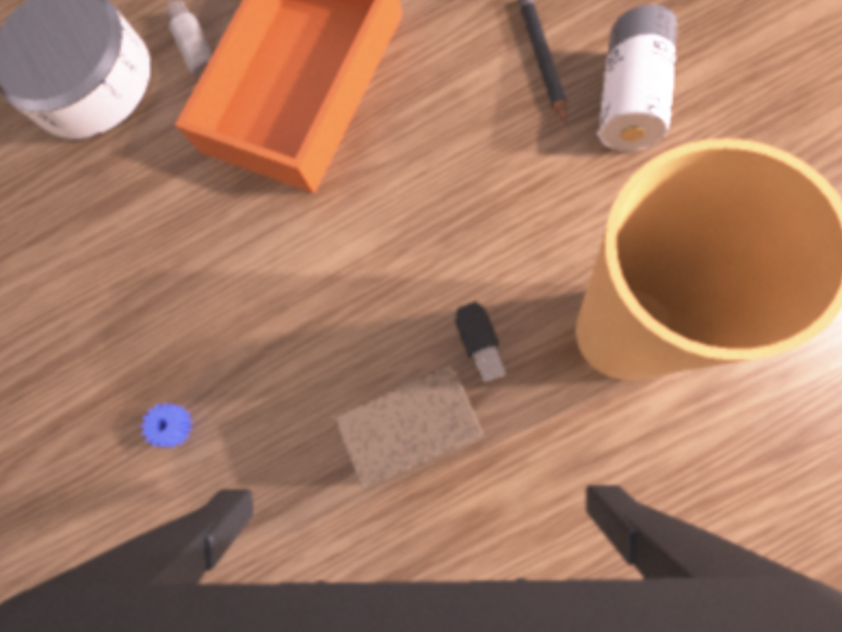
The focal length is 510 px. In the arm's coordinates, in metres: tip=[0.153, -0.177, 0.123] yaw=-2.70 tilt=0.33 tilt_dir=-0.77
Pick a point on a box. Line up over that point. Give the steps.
Box: at (408, 427)
Where the gripper would land: (442, 484)
Error right in the image ≈ -0.013 m
Error up in the image ≈ 0.027 m
Image right, in the arm's axes = (cos(yaw), sin(yaw)) = (cos(-2.70), sin(-2.70)) = (-0.904, -0.427)
Image up, in the arm's axes = (-sin(yaw), cos(yaw)) = (0.427, -0.904)
Move = error right × image right + error up × image up = -0.013 × (-0.904, -0.427) + 0.027 × (0.427, -0.904) = (0.023, -0.019) m
New position = tip + move = (0.153, -0.177) + (0.023, -0.019) = (0.176, -0.196) m
Length of the move = √(0.023² + (-0.019)²) = 0.030 m
Lined up already (within 0.02 m)? 0.030 ≥ 0.02, so no
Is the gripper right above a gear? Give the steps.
Gear: at (167, 425)
Where the gripper would land: (442, 484)
Error right in the image ≈ -0.144 m
Error up in the image ≈ 0.033 m
Image right, in the arm's axes = (cos(yaw), sin(yaw)) = (cos(-2.70), sin(-2.70)) = (-0.904, -0.427)
Image up, in the arm's axes = (-sin(yaw), cos(yaw)) = (0.427, -0.904)
Move = error right × image right + error up × image up = -0.144 × (-0.904, -0.427) + 0.033 × (0.427, -0.904) = (0.144, 0.032) m
New position = tip + move = (0.153, -0.177) + (0.144, 0.032) = (0.297, -0.145) m
Length of the move = √(0.144² + 0.032²) = 0.148 m
Lined up (within 0.02 m)? 0.148 ≥ 0.02, so no
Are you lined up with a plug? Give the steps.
Plug: at (479, 340)
Where the gripper would land: (442, 484)
Error right in the image ≈ 0.021 m
Error up in the image ≈ 0.071 m
Image right, in the arm's axes = (cos(yaw), sin(yaw)) = (cos(-2.70), sin(-2.70)) = (-0.904, -0.427)
Image up, in the arm's axes = (-sin(yaw), cos(yaw)) = (0.427, -0.904)
Move = error right × image right + error up × image up = 0.021 × (-0.904, -0.427) + 0.071 × (0.427, -0.904) = (0.011, -0.073) m
New position = tip + move = (0.153, -0.177) + (0.011, -0.073) = (0.164, -0.250) m
Length of the move = √(0.011² + (-0.073)²) = 0.074 m
Lined up (within 0.02 m)? 0.074 ≥ 0.02, so no
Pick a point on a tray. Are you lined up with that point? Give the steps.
Tray: at (293, 66)
Where the gripper would land: (442, 484)
Error right in the image ≈ -0.085 m
Error up in the image ≈ 0.250 m
Image right, in the arm's axes = (cos(yaw), sin(yaw)) = (cos(-2.70), sin(-2.70)) = (-0.904, -0.427)
Image up, in the arm's axes = (-sin(yaw), cos(yaw)) = (0.427, -0.904)
Move = error right × image right + error up × image up = -0.085 × (-0.904, -0.427) + 0.250 × (0.427, -0.904) = (0.184, -0.190) m
New position = tip + move = (0.153, -0.177) + (0.184, -0.190) = (0.337, -0.367) m
Length of the move = √(0.184² + (-0.190)²) = 0.264 m
Lined up (within 0.02 m)? 0.264 ≥ 0.02, so no
